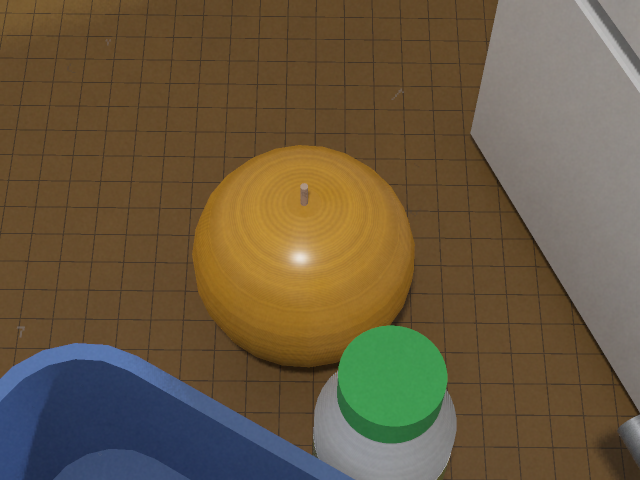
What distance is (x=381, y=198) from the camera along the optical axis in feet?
1.375

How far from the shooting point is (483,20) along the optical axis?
0.540 metres

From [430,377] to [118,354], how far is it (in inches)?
3.82

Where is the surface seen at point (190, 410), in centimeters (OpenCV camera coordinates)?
(-3.9, 5.1, 36.6)

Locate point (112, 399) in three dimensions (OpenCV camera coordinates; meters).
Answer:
(-0.067, 0.051, 0.396)

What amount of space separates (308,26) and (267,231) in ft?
0.529

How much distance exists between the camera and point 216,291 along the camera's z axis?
415 millimetres

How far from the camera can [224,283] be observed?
41.1cm

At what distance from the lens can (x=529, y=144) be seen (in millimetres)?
450

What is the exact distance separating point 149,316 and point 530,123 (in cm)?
15.9

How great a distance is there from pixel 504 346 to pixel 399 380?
0.442ft

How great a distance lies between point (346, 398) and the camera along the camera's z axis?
33.3 centimetres

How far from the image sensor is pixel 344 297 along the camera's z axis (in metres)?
0.405

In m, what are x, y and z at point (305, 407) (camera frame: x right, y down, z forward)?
(-0.005, 0.061, 0.449)

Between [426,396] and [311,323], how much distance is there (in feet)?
0.264

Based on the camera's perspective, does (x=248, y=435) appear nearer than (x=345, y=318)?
Yes

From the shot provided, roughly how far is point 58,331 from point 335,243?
0.407 feet

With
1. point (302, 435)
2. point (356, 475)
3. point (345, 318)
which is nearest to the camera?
point (356, 475)

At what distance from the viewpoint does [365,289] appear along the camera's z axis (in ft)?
1.337

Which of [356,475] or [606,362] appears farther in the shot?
[606,362]

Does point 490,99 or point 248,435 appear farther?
point 490,99

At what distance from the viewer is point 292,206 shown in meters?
0.407

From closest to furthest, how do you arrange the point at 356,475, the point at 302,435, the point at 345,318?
the point at 356,475, the point at 345,318, the point at 302,435
